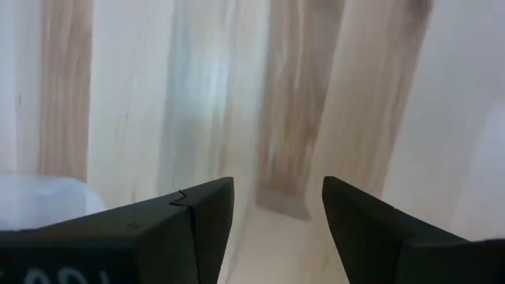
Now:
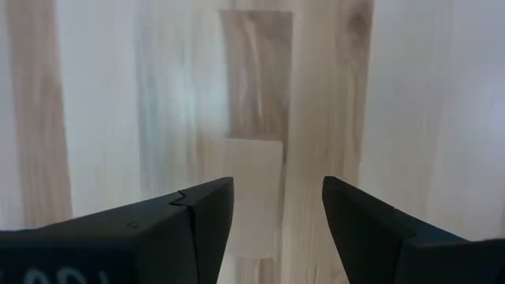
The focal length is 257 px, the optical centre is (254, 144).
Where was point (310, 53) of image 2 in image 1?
[359, 31]
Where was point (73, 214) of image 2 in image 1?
[88, 168]
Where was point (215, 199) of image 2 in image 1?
on the gripper
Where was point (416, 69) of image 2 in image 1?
[470, 63]
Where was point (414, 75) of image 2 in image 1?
[467, 69]
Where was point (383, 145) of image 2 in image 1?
[419, 140]
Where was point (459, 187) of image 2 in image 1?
[493, 195]
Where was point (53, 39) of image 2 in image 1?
out of view
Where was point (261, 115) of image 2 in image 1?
[297, 91]
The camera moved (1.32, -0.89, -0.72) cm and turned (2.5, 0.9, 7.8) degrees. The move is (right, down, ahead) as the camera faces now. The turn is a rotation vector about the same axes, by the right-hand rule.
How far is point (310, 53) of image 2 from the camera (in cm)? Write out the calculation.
Match in image 1: (359, 31)
Lens distortion: small
Corrected for the turn = (359, 31) rotated by (-2.5, -0.9, -7.8) degrees = (337, 32)
Disparity in x = 337 − 310 = 27 px
Pixels from centre = 337 − 254 = 83 px
Depth = (focal length × move right − pixels from centre × move ahead) ÷ disparity = (257 × 1.32 − 83 × (-0.72)) ÷ 27 = (339.24 − (-59.76)) ÷ 27 = 399 ÷ 27 = 14.8 cm
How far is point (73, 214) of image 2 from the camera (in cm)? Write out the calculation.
Match in image 1: (88, 168)
Lens distortion: small
Corrected for the turn = (88, 168) rotated by (-2.5, -0.9, -7.8) degrees = (87, 203)
Disparity in x = 87 − 73 = 14 px
Pixels from centre = 87 − 254 = -167 px
Depth = (focal length × move right − pixels from centre × move ahead) ÷ disparity = (257 × 1.32 − (-167) × (-0.72)) ÷ 14 = (339.24 − 120.24) ÷ 14 = 219 ÷ 14 = 15.6 cm
